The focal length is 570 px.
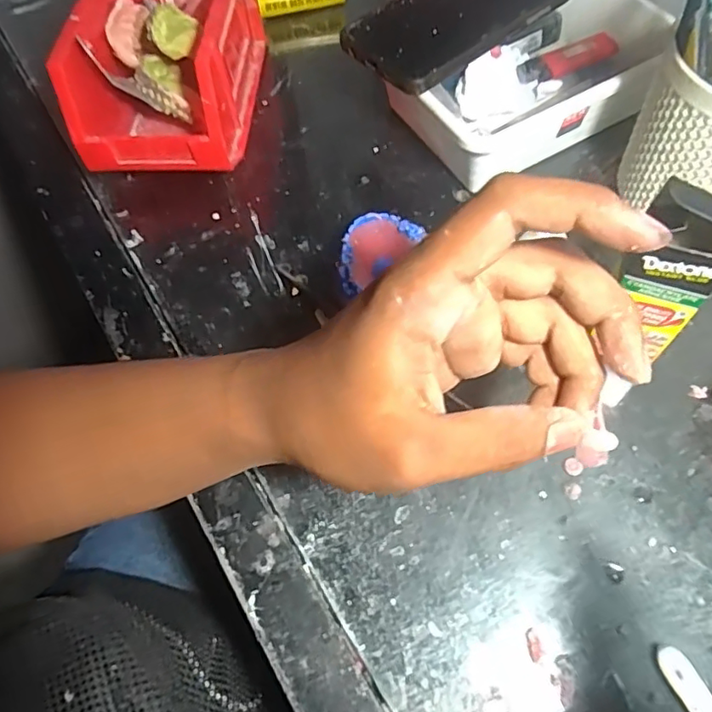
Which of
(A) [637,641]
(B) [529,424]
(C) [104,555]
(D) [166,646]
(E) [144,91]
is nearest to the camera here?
(B) [529,424]

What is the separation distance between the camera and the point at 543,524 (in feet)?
0.96

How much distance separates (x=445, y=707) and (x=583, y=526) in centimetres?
10.6

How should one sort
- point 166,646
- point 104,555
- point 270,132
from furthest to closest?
point 104,555 > point 270,132 > point 166,646

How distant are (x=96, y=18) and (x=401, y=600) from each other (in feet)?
1.33

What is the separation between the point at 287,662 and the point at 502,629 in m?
0.10

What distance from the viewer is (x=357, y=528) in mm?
298

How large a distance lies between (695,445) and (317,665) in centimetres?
22.2

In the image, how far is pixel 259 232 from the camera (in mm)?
385

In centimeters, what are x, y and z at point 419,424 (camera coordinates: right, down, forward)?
(2.2, 2.3, 19.4)

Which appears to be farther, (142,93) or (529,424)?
(142,93)

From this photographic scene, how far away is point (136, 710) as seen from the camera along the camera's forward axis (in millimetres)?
304

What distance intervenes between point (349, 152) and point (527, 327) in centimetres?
25.0

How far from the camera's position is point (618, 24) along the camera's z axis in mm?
393

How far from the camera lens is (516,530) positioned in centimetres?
29.1

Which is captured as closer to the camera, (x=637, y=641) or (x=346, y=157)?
(x=637, y=641)

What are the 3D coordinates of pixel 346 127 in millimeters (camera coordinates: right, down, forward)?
(-7, -173, 424)

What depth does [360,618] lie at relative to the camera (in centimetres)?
28.0

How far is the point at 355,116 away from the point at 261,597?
33.1 cm

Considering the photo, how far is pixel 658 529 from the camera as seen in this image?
0.938 feet

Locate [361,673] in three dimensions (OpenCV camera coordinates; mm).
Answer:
(3, 145, 274)

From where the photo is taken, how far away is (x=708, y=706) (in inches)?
9.91

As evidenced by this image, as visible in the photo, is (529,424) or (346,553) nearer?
(529,424)
